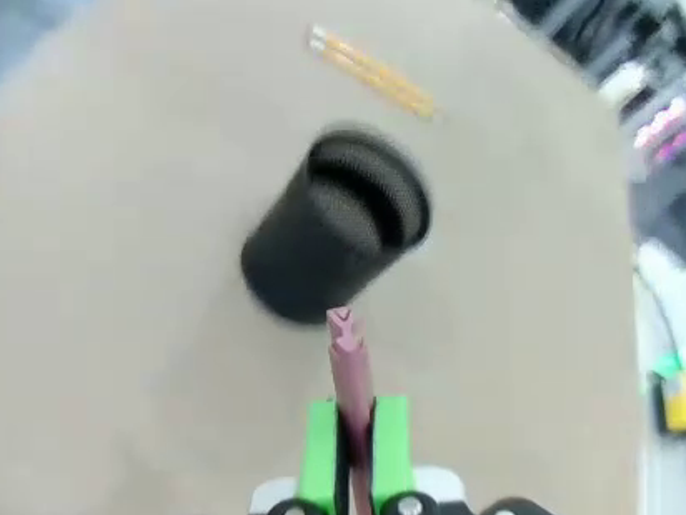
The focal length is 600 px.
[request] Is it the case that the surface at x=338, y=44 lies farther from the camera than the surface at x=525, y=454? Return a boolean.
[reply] true
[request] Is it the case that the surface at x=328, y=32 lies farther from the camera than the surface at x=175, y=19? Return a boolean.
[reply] true
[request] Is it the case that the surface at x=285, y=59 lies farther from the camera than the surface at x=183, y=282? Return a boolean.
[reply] true
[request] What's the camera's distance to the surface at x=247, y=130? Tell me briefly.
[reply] Its depth is about 44.4 cm.
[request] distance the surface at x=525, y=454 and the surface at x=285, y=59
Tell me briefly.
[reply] Close to 37.8 cm.
